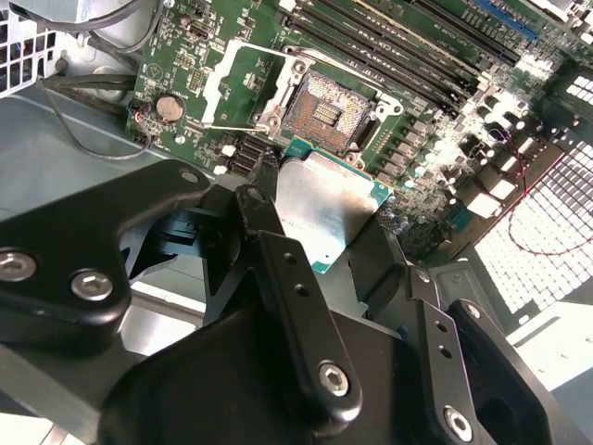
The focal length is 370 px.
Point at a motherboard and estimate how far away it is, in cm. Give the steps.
Location: (398, 102)
Edge pixels: (134, 135), (536, 135)
Span in pixels = 536 - 134 = 402 px
Actual span ≈ 32.4 cm
Depth = focal length · actual span / span in pixels = 370 · 32.4 / 402 = 29.8 cm
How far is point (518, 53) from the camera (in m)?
0.257
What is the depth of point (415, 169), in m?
0.309
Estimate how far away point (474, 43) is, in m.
0.253
